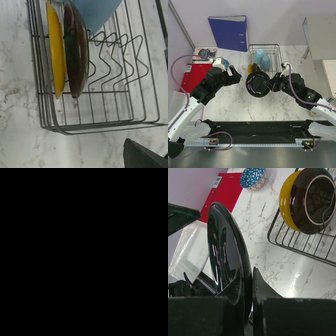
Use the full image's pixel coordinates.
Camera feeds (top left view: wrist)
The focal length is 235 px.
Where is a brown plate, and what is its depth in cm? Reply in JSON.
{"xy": [76, 48], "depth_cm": 33.4}
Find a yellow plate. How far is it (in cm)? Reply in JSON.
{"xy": [55, 51], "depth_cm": 30.8}
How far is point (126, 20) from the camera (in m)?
0.565
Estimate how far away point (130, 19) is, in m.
0.573
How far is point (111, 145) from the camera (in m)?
0.486
